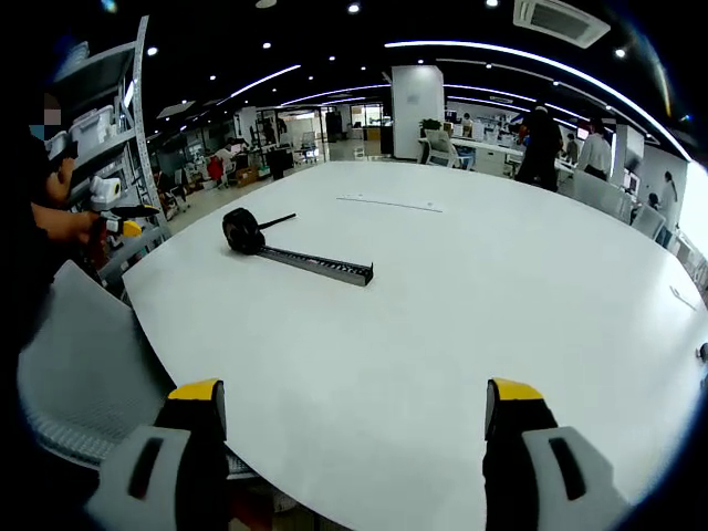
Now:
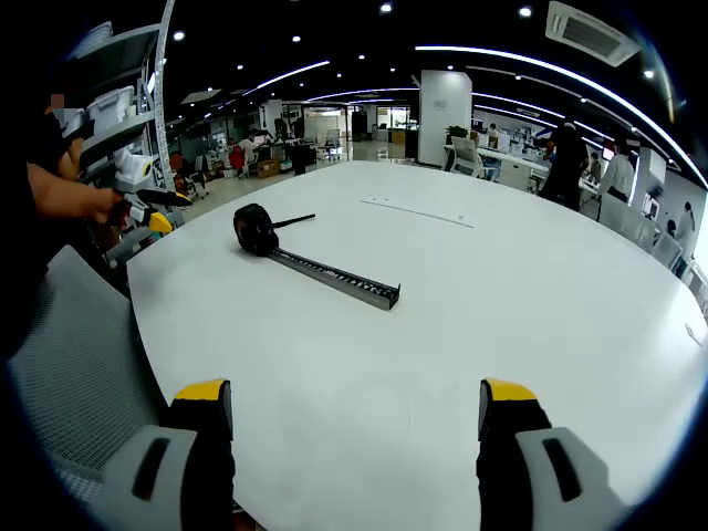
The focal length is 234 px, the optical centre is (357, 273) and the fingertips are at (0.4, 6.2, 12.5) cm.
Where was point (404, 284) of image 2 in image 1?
[379, 265]
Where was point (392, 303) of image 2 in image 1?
[368, 281]
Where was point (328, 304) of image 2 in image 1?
[315, 292]
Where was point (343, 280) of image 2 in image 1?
[324, 266]
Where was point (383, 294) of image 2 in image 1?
[359, 273]
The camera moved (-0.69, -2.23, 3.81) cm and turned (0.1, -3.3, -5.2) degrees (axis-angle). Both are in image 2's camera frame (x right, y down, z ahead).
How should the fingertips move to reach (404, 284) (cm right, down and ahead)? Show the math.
Same point in image 1: (379, 265)
Lens distortion: small
Corrected for the turn = (379, 265) rotated by (-0.1, 3.3, 5.2) degrees = (393, 268)
Disparity in y = 268 - 284 = -16 px
Pixels from centre = 268 - 273 = -5 px
Depth = (focal length * move down - pixels from centre * move ahead) / disparity = (234 * (-2.23) - (-5) * 3.81) / (-16) = (-521.82 - (-19.05)) / (-16) = -502.77 / (-16) = 31.4 cm
Right of the camera = (x - centre x) * depth / focal length = (404 - 357) * 31.4 / 234 = 6.3 cm
Down from the camera = (y - centre y) * depth / focal length = (284 - 273) * 31.4 / 234 = 1.5 cm
From the fingertips = (right, down, depth) - fingertips = (6.3, 1.5, 31.4) - (0.4, 6.2, 12.5) = (5.9, -4.7, 18.9) cm
Between the fingers? no
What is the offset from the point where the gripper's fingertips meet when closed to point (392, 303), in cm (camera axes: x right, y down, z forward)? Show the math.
Same point in image 1: (368, 281)
Lens distortion: small
Corrected for the turn = (368, 281) rotated by (-0.1, 3.3, 5.2) degrees = (381, 283)
Disparity in y = 283 - 303 = -20 px
Pixels from centre = 283 - 273 = 10 px
Depth = (focal length * move down - pixels from centre * move ahead) / disparity = (234 * (-2.23) - 10 * 3.81) / (-20) = (-521.82 - 38.1) / (-20) = -559.92 / (-20) = 28.0 cm
Right of the camera = (x - centre x) * depth / focal length = (392 - 357) * 28.0 / 234 = 4.2 cm
Down from the camera = (y - centre y) * depth / focal length = (303 - 273) * 28.0 / 234 = 3.6 cm
From the fingertips = (right, down, depth) - fingertips = (4.2, 3.6, 28.0) - (0.4, 6.2, 12.5) = (3.8, -2.6, 15.5) cm
Between the fingers? no
